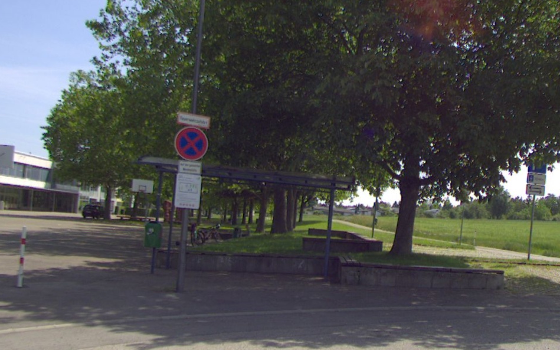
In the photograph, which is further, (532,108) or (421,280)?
(421,280)

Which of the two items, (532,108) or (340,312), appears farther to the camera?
(532,108)

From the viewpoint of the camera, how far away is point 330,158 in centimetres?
1959

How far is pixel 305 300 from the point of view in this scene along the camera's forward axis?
10449 mm

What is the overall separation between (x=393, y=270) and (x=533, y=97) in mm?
4461

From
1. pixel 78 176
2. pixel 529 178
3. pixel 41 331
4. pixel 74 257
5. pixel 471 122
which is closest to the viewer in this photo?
pixel 41 331

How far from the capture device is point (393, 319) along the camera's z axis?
891cm

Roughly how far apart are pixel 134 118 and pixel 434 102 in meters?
18.9

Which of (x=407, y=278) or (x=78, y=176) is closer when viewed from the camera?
(x=407, y=278)

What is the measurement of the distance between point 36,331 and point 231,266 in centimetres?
807

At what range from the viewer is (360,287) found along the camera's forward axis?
12.1 metres

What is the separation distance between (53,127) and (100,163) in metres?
5.05

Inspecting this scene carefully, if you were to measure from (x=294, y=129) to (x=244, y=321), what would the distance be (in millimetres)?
5794

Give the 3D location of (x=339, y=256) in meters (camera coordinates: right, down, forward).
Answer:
(1.59, 2.09, 15.47)

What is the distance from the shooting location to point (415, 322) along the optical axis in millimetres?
8658

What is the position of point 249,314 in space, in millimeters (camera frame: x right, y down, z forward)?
(-472, 2117, 9141)

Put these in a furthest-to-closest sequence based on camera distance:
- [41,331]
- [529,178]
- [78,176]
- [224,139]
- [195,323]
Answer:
[78,176], [529,178], [224,139], [195,323], [41,331]

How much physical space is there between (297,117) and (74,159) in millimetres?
49564

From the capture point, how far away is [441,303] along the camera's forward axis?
1047cm

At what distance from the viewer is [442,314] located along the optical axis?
938 cm

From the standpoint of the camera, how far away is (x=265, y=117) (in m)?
13.6

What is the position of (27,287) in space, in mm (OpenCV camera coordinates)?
(-4333, 1873, 10244)

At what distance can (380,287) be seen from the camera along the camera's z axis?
1217 centimetres
